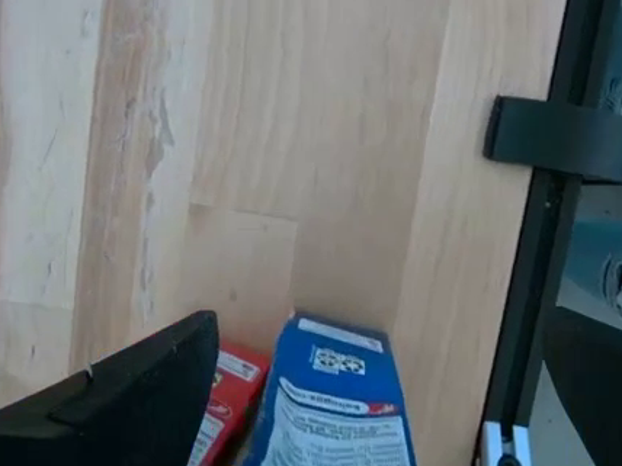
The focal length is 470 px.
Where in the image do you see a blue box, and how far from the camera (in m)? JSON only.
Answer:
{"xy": [327, 427], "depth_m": 0.120}

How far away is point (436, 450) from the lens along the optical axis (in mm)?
202

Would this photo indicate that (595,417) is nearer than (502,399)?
Yes

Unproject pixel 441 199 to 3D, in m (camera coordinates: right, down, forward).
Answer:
(0.053, -0.014, 0.190)

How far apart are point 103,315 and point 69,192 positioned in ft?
0.182

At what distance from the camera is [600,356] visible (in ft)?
0.271

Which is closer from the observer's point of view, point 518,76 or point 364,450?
point 364,450

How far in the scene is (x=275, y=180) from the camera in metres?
0.196

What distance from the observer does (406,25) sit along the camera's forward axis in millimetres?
184

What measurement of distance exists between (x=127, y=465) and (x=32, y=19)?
19.8 centimetres

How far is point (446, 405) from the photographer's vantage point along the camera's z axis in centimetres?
19.9

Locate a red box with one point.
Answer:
(228, 405)

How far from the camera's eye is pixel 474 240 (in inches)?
7.49

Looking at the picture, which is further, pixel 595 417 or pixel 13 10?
pixel 13 10

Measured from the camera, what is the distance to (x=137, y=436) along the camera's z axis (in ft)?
0.239

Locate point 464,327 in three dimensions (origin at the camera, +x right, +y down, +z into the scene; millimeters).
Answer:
(65, 40, 194)

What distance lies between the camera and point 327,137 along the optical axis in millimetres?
192

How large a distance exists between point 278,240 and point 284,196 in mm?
18

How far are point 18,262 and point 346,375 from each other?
6.25 inches
